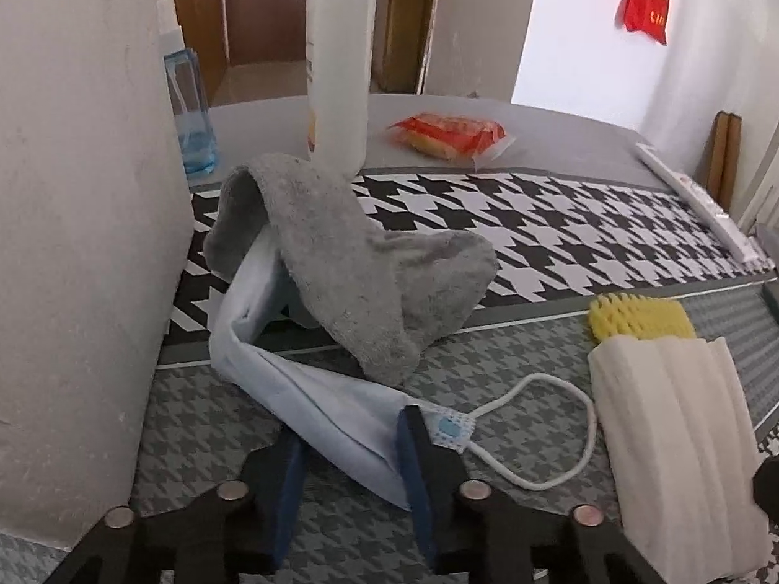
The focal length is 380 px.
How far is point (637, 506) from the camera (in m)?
0.099
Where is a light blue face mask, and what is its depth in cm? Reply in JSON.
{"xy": [347, 418], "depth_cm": 9.9}
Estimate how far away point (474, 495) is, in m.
0.073
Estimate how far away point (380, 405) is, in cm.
10.6
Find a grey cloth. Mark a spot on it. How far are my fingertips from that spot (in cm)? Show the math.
Where the fingertips would meet: at (351, 418), depth ≈ 13.1 cm
Grey cloth: at (385, 294), depth ≈ 13.1 cm
Forward = object depth − fingertip depth = 13.1 − 13.1 = 0.0 cm
Right of the fingertips ≈ 1.1 cm
Down from the fingertips ≈ -4.3 cm
Straight-line distance = √(forward² + right² + down²) = √(0.0² + 1.1² + (-4.3)²) = 4.4 cm
